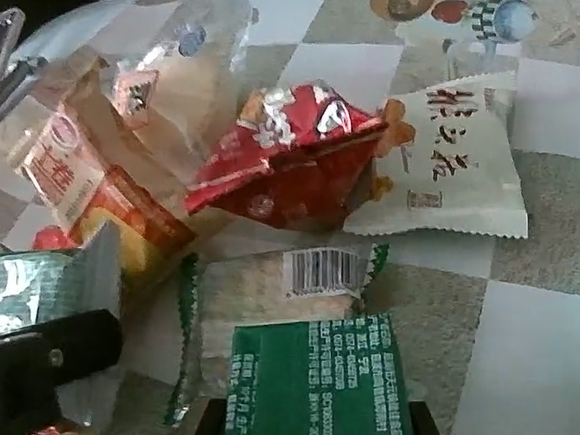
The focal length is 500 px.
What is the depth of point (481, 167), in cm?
17.1
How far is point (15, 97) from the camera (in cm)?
33.8
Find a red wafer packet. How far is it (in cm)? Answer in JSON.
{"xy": [291, 161], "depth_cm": 15.4}
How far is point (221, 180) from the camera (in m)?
0.16
